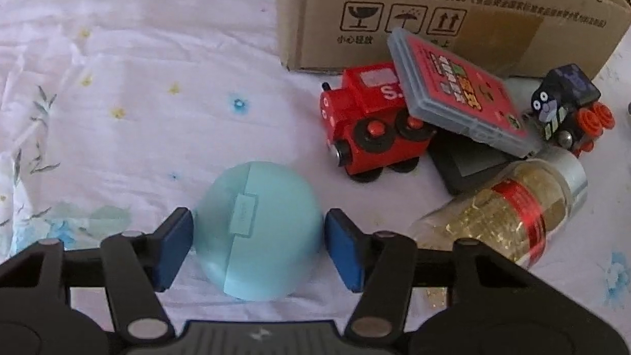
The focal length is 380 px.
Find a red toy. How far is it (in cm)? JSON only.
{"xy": [373, 132], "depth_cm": 15.7}
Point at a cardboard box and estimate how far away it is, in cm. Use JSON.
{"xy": [532, 7], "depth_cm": 16.4}
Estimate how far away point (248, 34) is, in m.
0.232
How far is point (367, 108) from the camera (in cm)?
16.6
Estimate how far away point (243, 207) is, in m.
0.134
